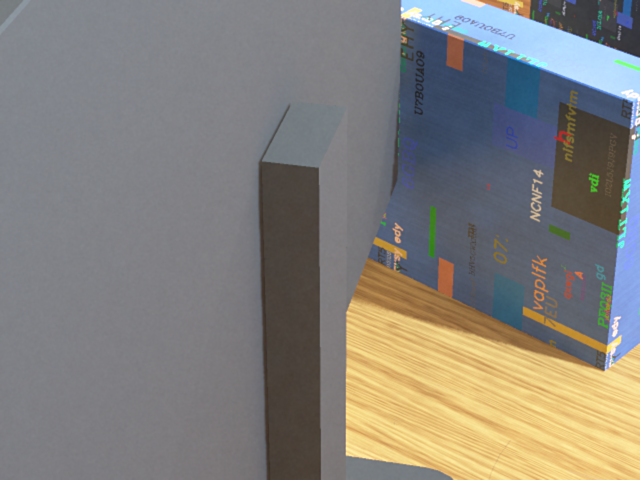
range to the spot at (505, 204) (cm) = 106.1
range to the spot at (410, 135) (cm) = 109.3
range to the spot at (462, 110) (cm) = 105.2
